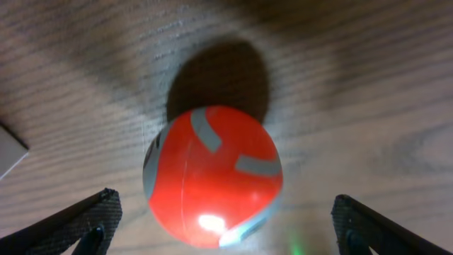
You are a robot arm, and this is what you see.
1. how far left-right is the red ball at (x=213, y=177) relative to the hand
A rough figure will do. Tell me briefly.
Something like 4 mm to the left.
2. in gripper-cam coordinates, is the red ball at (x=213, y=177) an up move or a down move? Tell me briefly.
Up in the wrist-cam view.
